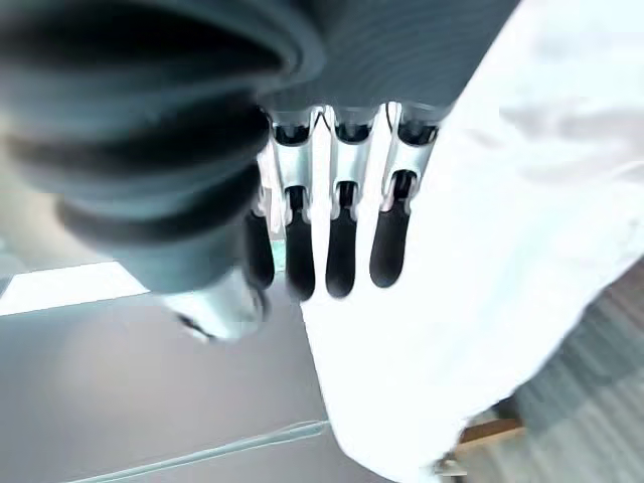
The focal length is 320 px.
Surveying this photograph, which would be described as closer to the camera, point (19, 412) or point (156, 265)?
point (156, 265)

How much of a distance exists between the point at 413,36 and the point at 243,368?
3.491 feet

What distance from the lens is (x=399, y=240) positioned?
0.14 m

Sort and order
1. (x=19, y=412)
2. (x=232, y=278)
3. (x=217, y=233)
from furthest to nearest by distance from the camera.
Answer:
(x=19, y=412), (x=232, y=278), (x=217, y=233)

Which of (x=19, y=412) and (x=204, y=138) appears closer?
(x=204, y=138)

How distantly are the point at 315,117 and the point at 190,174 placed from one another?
61mm

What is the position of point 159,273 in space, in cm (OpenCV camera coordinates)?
(-4.1, 0.5, 8.9)

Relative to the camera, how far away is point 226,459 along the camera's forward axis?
89.3 cm

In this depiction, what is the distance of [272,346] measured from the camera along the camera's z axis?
105.8 cm

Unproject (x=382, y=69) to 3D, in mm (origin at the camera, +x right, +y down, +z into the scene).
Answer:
(16, -39, 67)

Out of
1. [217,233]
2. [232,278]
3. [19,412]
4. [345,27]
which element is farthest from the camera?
[19,412]

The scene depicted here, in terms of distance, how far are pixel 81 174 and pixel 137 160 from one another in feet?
0.04

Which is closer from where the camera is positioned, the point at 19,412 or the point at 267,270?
the point at 267,270

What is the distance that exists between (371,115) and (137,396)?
1.12m

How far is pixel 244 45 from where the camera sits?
0.05 metres

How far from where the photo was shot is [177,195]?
69mm

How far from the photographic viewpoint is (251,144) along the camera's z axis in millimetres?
69

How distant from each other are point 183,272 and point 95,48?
0.06 m

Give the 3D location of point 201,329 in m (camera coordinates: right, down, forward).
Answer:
(-0.049, 0.034, 0.149)

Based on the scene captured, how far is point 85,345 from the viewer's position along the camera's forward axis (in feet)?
3.40

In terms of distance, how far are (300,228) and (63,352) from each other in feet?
4.01

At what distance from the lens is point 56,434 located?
2.963 ft

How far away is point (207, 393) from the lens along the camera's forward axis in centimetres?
97.9
